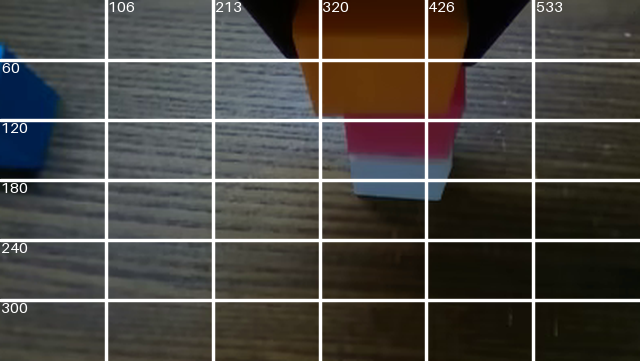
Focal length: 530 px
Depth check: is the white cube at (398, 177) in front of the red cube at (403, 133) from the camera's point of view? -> No.
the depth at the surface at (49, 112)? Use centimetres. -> Around 17 cm.
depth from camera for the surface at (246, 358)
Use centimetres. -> Around 15 cm.
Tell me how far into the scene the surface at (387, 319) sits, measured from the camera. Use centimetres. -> Around 14 cm.
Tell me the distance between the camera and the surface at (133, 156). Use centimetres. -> Around 17 cm.
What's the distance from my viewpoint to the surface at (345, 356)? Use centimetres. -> Around 14 cm.
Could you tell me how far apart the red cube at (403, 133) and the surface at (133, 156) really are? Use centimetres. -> Around 9 cm.
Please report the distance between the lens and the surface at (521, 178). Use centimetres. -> Around 15 cm.
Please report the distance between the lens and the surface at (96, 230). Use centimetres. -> Around 16 cm.
